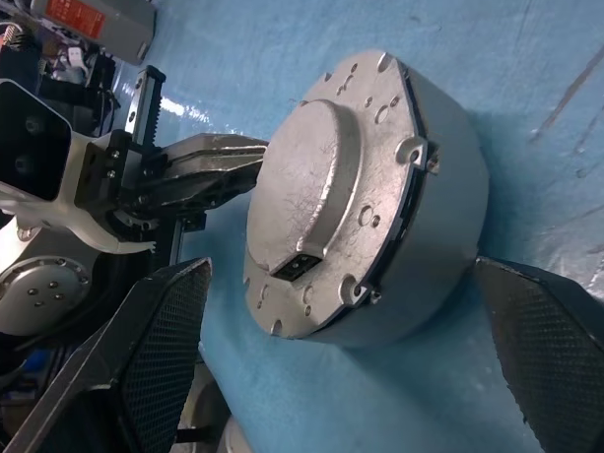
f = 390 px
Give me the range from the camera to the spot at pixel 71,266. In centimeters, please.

about 23.0 centimeters

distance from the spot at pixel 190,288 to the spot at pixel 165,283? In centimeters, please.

about 1.0 centimeters

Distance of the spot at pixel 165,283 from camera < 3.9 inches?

yes

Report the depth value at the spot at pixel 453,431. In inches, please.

about 4.2 inches

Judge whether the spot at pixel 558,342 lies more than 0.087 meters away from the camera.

no

